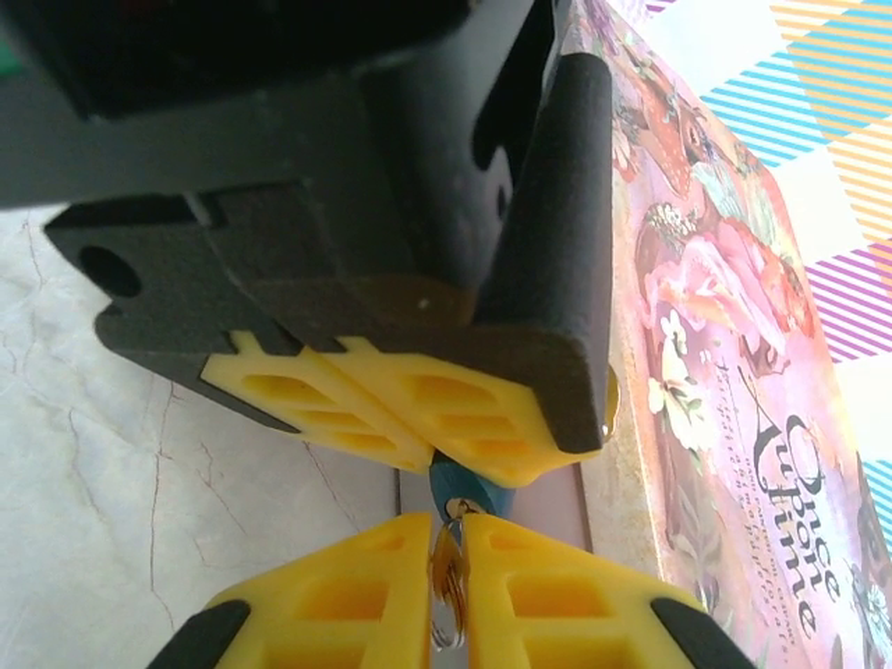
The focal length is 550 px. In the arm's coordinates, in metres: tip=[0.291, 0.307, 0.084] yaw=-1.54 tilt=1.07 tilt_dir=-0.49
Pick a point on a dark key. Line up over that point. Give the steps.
Dark key: pixel (446, 556)
Where the gripper would land: (263, 553)
Error right in the picture ≈ 0.000 m
Error up in the picture ≈ -0.002 m
Picture right, in the arm's axes = (cos(yaw), sin(yaw)) = (cos(-1.54), sin(-1.54)) = (0.031, -1.000)
Picture up, in the arm's axes = (-sin(yaw), cos(yaw)) = (1.000, 0.031)
Move = error right · picture right + error up · picture up = 0.000 · (0.031, -1.000) + (-0.002) · (1.000, 0.031) = (-0.002, 0.000) m
New position = tip + move = (0.291, 0.307) + (-0.002, 0.000) = (0.289, 0.307) m
Length of the move = √((-0.002)² + 0.000²) = 0.002 m
Already lined up (within 0.02 m)? 0.002 < 0.02, so yes
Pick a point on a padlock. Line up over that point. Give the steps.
Padlock: pixel (460, 491)
Where the gripper would land: (263, 553)
Error right in the picture ≈ 0.000 m
Error up in the picture ≈ 0.008 m
Picture right, in the arm's axes = (cos(yaw), sin(yaw)) = (cos(-1.54), sin(-1.54)) = (0.031, -1.000)
Picture up, in the arm's axes = (-sin(yaw), cos(yaw)) = (1.000, 0.031)
Move = error right · picture right + error up · picture up = 0.000 · (0.031, -1.000) + 0.008 · (1.000, 0.031) = (0.008, 0.000) m
New position = tip + move = (0.291, 0.307) + (0.008, 0.000) = (0.299, 0.307) m
Length of the move = √(0.008² + 0.000²) = 0.008 m
Already lined up (within 0.02 m)? 0.008 < 0.02, so yes
